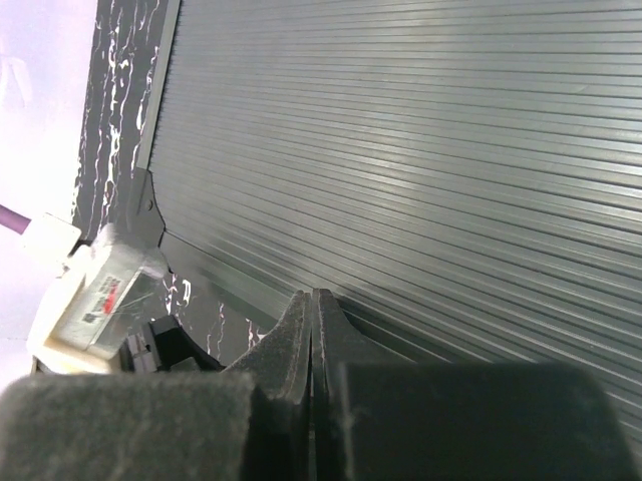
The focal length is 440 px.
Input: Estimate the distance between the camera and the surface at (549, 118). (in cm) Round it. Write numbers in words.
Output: ten centimetres
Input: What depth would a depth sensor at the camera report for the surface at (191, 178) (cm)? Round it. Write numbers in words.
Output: twenty-two centimetres
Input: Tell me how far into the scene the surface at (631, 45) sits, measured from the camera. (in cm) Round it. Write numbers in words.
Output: nine centimetres
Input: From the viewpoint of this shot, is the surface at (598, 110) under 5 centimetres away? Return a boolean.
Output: false
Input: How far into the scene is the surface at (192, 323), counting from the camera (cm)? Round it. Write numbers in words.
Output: thirty-four centimetres
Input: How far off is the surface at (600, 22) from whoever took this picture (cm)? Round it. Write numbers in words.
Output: ten centimetres
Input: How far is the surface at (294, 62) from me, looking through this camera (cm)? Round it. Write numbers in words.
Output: seventeen centimetres
